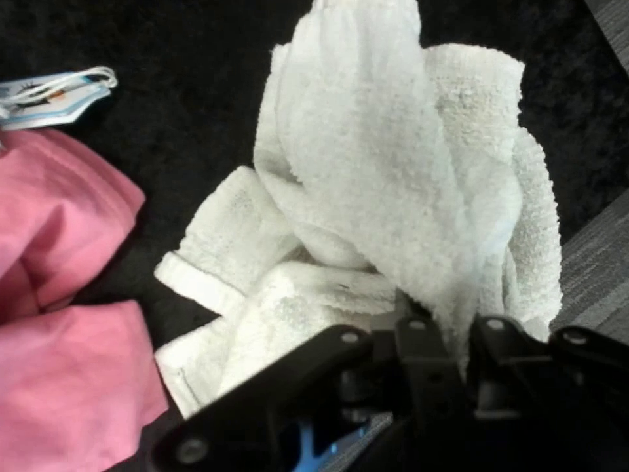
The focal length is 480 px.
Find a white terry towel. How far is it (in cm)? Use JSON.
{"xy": [405, 197], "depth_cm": 14.7}
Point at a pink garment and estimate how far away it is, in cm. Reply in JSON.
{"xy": [43, 395], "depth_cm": 18.7}
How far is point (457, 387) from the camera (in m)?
0.095
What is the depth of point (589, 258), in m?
1.285
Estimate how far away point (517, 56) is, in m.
0.231
